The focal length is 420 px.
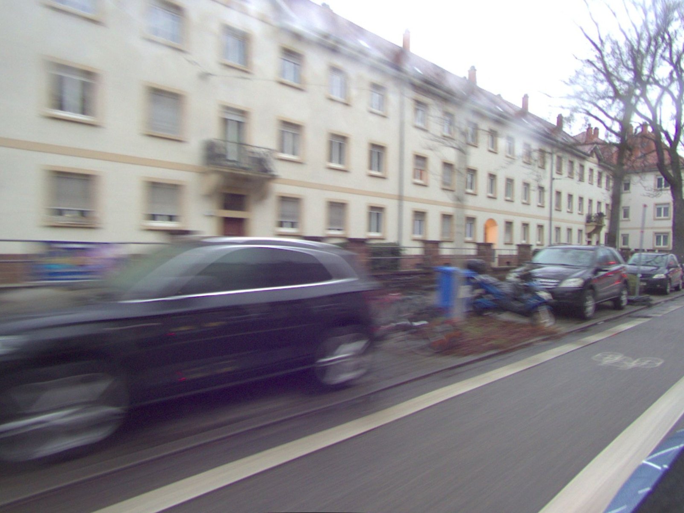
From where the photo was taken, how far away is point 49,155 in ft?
38.2

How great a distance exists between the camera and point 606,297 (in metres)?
11.3

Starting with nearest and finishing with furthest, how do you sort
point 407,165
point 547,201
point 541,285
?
1. point 541,285
2. point 407,165
3. point 547,201

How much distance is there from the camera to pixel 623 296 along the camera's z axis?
12.2 meters

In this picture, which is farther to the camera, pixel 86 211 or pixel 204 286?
pixel 86 211

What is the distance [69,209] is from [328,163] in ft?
34.4

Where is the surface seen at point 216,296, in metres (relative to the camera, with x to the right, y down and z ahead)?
(-1.14, 0.35, 3.78)

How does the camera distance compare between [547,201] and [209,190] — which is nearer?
[209,190]

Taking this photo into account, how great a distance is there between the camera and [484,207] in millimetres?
28596

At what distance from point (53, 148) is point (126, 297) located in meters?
11.1

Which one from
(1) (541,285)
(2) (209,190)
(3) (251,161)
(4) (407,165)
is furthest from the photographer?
(4) (407,165)

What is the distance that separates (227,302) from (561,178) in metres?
39.5

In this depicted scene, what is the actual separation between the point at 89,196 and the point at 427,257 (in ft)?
35.9

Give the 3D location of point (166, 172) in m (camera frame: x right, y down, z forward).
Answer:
(-5.96, -2.75, 13.96)

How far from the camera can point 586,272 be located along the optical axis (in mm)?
10462

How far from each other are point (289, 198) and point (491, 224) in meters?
17.7

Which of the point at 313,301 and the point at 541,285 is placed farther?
the point at 541,285

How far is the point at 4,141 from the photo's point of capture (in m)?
10.9

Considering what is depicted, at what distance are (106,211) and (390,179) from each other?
44.9ft

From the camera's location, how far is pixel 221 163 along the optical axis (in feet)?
47.6

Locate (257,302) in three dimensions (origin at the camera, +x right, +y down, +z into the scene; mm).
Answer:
(-803, 420, 3960)

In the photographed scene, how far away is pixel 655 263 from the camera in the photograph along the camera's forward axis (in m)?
17.3

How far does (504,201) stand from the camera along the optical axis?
30568mm
